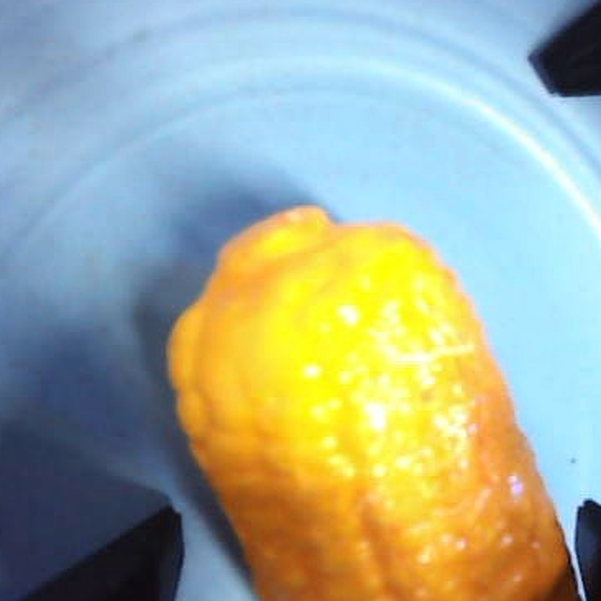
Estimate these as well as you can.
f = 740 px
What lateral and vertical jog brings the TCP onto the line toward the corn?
Left by 0.1 cm, up by 1.9 cm.
